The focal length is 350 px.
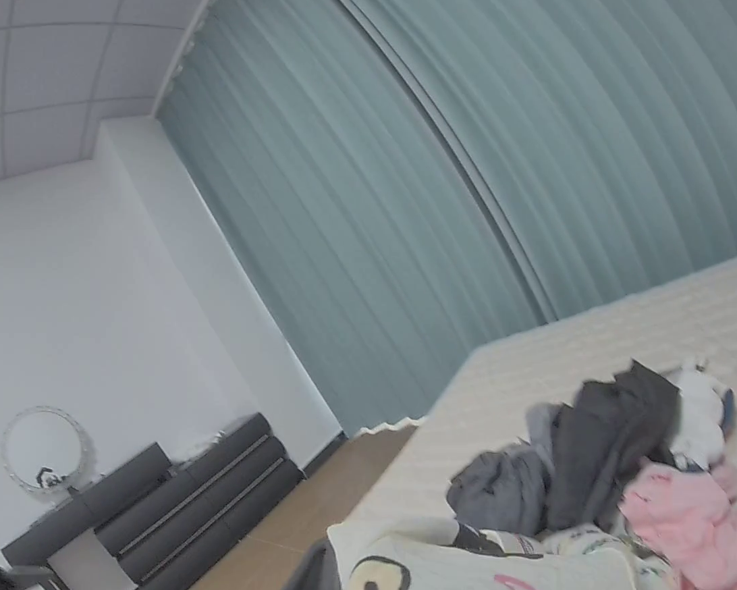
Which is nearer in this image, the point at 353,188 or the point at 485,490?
the point at 485,490

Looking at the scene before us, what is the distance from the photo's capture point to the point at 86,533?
1.249 metres

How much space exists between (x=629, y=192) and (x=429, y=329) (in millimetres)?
1088

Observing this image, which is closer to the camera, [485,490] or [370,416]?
[485,490]

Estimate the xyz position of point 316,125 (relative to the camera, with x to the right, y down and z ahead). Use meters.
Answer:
(-0.254, -0.880, 1.734)

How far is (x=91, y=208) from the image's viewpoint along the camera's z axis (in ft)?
7.013

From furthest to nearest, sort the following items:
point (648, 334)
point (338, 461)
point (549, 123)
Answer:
point (338, 461)
point (549, 123)
point (648, 334)

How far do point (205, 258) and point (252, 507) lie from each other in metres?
1.636

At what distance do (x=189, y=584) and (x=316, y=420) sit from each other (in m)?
1.320

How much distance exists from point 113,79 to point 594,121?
271.5 centimetres

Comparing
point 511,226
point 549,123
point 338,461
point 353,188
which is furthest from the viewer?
point 338,461

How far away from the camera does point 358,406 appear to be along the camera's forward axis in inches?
89.19

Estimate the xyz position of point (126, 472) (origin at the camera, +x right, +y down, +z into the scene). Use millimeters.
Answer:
(-1231, 864, 1371)

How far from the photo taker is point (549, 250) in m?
1.364

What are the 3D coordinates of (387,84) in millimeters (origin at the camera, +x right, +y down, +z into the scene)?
(94, -945, 1478)

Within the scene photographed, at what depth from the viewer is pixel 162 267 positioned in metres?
2.132

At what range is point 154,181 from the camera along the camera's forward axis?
2174mm

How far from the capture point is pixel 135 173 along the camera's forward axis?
2.087 meters

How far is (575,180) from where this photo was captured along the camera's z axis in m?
1.230

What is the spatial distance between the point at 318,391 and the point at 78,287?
6.009 feet

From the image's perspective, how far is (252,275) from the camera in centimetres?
237.5

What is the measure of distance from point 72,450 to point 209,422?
90.9 cm
